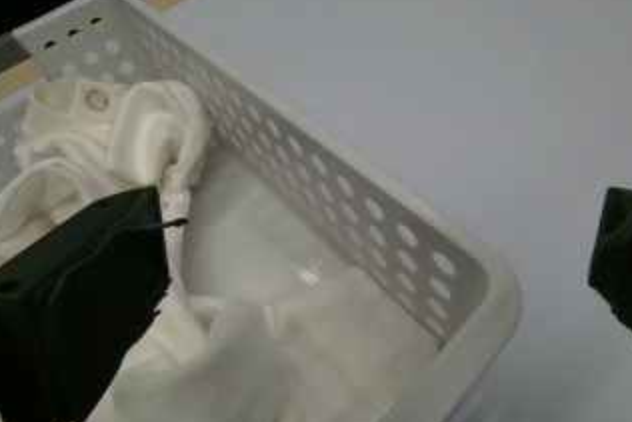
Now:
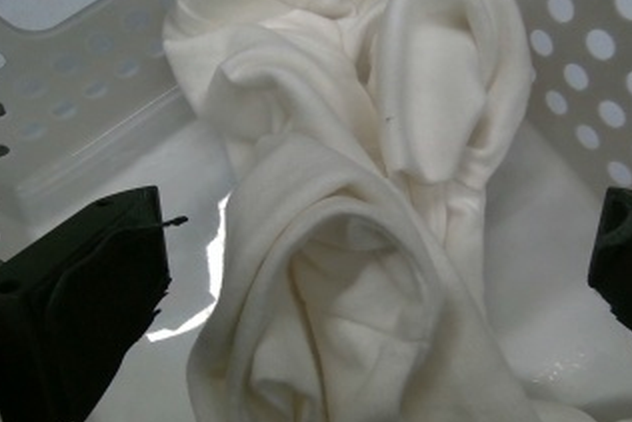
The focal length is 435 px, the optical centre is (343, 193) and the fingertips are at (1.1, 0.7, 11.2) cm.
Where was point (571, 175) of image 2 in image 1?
[262, 184]
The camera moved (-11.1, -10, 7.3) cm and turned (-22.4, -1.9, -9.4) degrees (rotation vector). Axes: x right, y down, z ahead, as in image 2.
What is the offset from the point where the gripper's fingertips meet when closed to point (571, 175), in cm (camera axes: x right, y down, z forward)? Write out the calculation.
In image 1: (262, 184)
Lens distortion: small
With the camera's turn undone = (262, 184) rotated by (22.4, 1.9, 9.4) degrees = (288, -9)
Parallax in x = 288 - 571 = -283 px
Pixels from centre = 288 - 343 = -55 px
Depth = (focal length * move right - pixels from centre * move ahead) / parallax = (435 * (-11.1) - (-55) * 7.3) / (-283) = (-4828.5 - (-401.5)) / (-283) = -4427 / (-283) = 15.6 cm
Right of the camera = (x - centre x) * depth / focal length = (571 - 343) * 15.6 / 435 = 8.2 cm
Down from the camera = (y - centre y) * depth / focal length = (175 - 193) * 15.6 / 435 = -0.6 cm
From the fingertips = (right, down, depth) - fingertips = (8.2, -0.6, 15.6) - (1.1, 0.7, 11.2) = (7.1, -1.3, 4.4) cm
Between the fingers? no
